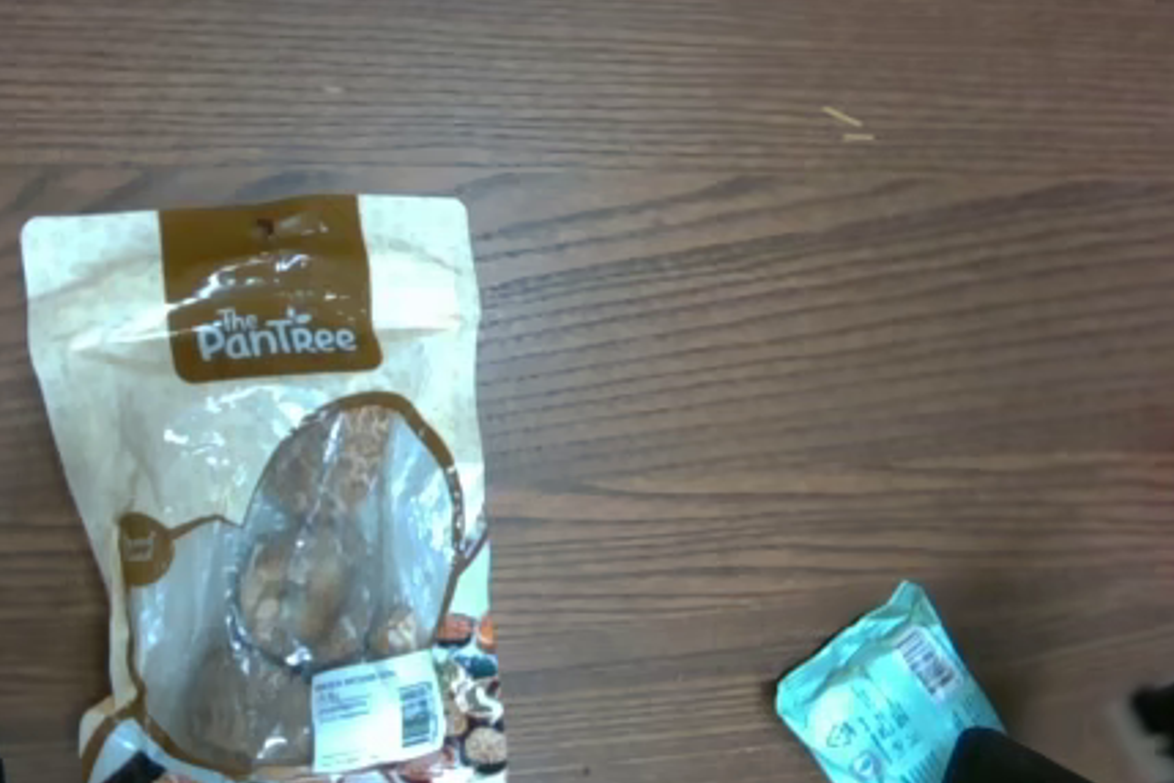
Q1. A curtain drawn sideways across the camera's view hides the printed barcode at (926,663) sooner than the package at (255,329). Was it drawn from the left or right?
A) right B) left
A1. A

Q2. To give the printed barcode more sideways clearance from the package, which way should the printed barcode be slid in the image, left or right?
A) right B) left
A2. A

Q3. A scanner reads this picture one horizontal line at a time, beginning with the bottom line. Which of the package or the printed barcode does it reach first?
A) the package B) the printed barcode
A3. B

